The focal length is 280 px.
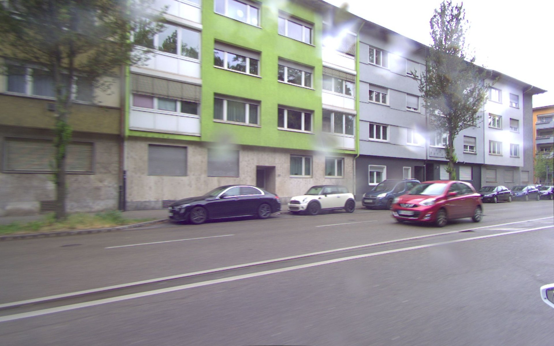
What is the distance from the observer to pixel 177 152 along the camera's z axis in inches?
583

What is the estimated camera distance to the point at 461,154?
1145 inches

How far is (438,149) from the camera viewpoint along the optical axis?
2692cm

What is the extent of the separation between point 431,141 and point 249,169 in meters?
21.6

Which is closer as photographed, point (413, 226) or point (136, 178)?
point (413, 226)

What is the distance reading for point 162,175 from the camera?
14396 mm

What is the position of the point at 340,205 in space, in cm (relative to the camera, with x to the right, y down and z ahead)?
(319, 149, 1466)

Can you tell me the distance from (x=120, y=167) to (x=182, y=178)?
287 cm

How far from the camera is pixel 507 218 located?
11.4 m

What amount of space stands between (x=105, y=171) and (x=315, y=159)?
12.4m

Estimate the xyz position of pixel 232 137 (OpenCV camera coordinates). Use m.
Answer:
(-2.63, -2.02, 15.90)

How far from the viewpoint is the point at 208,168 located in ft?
51.5

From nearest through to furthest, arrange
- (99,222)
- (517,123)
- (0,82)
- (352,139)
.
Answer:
(99,222)
(0,82)
(352,139)
(517,123)

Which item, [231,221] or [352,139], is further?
[352,139]

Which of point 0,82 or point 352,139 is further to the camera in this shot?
point 352,139

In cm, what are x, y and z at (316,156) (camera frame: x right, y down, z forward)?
(263, -123, 1976)

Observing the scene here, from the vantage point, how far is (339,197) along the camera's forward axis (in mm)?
14621

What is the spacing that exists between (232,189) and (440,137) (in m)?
21.5

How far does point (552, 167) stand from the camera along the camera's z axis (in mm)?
46606

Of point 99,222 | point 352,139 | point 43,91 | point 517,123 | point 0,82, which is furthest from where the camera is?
point 517,123

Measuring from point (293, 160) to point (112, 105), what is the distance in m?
10.8

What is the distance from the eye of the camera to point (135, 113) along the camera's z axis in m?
13.4

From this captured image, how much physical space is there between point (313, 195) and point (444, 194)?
229 inches
